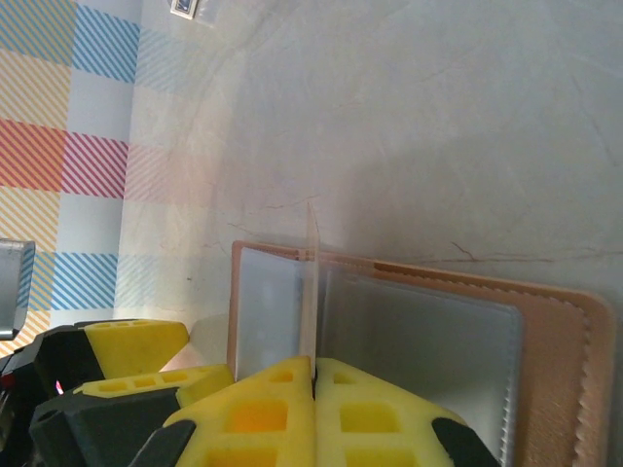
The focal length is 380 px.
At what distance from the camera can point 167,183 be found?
33.9 cm

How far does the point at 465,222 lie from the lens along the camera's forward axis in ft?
0.32

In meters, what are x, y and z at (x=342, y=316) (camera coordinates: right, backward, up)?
(0.012, -0.133, -0.028)

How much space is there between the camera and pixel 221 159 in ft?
0.78

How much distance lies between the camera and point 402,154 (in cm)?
11.6

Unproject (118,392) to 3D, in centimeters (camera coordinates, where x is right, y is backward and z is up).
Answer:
(-7.1, -14.4, -6.0)

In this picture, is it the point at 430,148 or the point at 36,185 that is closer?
the point at 430,148

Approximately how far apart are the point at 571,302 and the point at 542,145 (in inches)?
1.34

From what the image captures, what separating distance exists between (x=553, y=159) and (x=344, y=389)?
6.5 centimetres

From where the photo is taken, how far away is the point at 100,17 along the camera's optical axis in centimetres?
53.4

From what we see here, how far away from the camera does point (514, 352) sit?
84 mm

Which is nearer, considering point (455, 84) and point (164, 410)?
point (455, 84)

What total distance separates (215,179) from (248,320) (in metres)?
0.10

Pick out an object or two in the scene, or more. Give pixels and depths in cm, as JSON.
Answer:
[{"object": "desk", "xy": [438, 117], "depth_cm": 10.6}, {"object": "card holder", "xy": [545, 331], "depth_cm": 7.9}]

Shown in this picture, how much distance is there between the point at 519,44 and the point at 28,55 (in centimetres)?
61.2

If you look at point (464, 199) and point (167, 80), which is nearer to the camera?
point (464, 199)

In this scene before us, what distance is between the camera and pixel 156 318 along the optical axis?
0.34m

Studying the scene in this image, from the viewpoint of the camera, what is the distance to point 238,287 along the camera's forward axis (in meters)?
0.20
